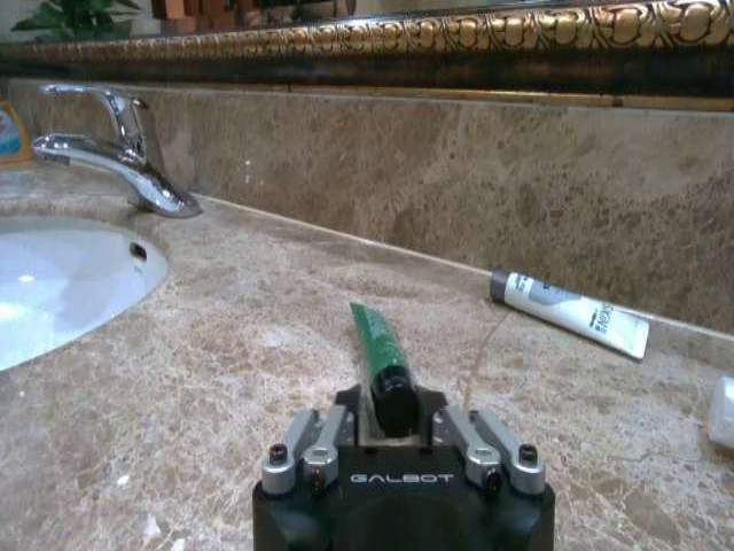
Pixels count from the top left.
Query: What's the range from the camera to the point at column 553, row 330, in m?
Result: Around 0.284 meters.
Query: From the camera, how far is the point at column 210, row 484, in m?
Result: Somewhere near 0.171 meters.
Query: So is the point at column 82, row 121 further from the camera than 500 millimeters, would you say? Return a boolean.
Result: true
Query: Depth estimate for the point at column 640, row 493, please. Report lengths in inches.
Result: Approximately 6.8 inches.
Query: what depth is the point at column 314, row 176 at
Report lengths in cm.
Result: That's 45.0 centimeters.
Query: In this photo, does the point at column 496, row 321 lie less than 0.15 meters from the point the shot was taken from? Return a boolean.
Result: false
